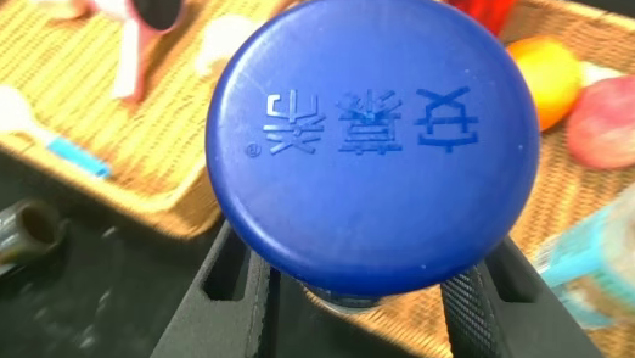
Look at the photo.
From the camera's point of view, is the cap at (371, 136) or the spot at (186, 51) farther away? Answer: the spot at (186, 51)
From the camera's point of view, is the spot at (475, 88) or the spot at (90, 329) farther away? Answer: the spot at (90, 329)
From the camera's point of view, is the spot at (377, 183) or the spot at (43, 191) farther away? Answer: the spot at (43, 191)
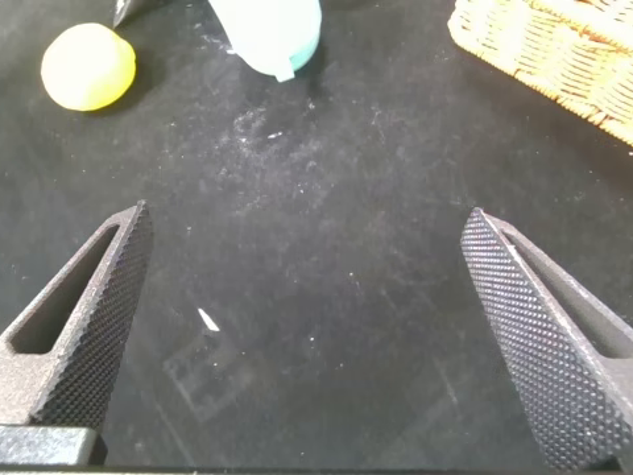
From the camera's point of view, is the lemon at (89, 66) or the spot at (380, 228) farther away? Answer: the lemon at (89, 66)
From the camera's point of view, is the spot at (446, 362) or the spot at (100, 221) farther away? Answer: the spot at (100, 221)
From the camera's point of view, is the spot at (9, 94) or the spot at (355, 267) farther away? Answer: the spot at (9, 94)
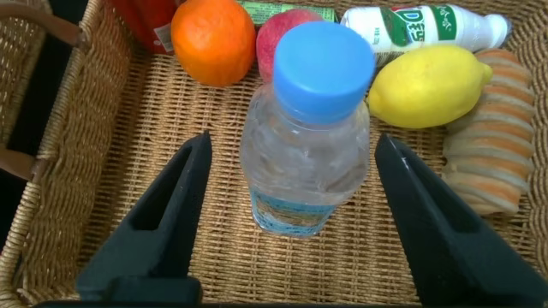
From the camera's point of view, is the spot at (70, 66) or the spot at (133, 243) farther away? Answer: the spot at (70, 66)
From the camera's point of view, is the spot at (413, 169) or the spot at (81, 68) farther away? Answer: the spot at (81, 68)
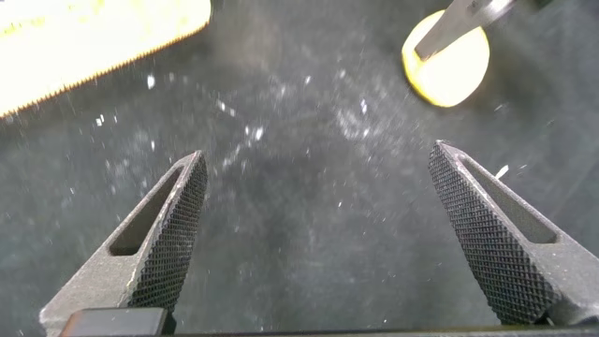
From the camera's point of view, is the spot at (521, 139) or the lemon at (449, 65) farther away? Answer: the spot at (521, 139)
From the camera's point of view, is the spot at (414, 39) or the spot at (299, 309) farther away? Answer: the spot at (414, 39)
